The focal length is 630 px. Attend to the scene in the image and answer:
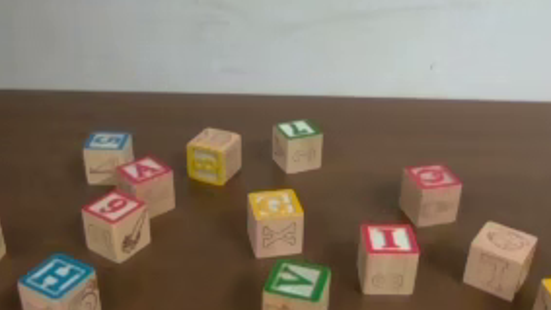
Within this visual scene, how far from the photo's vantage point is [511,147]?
0.55m

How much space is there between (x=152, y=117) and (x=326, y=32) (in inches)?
7.11

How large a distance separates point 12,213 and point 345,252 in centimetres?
23.4

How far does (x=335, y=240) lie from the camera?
1.379 feet

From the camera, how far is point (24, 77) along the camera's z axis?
62.6cm

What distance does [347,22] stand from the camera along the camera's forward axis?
596 millimetres

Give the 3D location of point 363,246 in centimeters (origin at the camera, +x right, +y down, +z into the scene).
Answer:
(5.1, 5.4, 37.0)

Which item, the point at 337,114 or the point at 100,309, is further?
the point at 337,114

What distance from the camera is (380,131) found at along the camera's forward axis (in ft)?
1.86

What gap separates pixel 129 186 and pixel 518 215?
0.902ft

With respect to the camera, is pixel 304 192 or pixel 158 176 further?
pixel 304 192

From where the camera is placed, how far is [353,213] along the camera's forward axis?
17.70 inches

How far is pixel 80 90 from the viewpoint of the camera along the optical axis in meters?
0.63

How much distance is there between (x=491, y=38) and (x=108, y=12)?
361mm

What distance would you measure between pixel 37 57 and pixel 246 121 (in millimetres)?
219

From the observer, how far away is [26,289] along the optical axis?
1.067ft

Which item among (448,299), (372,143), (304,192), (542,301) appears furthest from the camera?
(372,143)

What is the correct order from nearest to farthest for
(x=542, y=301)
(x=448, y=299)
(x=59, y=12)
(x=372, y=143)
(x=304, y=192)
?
1. (x=542, y=301)
2. (x=448, y=299)
3. (x=304, y=192)
4. (x=372, y=143)
5. (x=59, y=12)

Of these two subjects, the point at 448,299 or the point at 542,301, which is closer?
the point at 542,301

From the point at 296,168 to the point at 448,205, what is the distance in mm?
121

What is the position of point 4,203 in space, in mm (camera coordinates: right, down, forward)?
(-196, 35, 451)

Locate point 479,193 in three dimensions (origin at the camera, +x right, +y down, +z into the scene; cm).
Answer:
(15.3, 2.9, 47.6)

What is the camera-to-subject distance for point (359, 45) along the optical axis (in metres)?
0.61
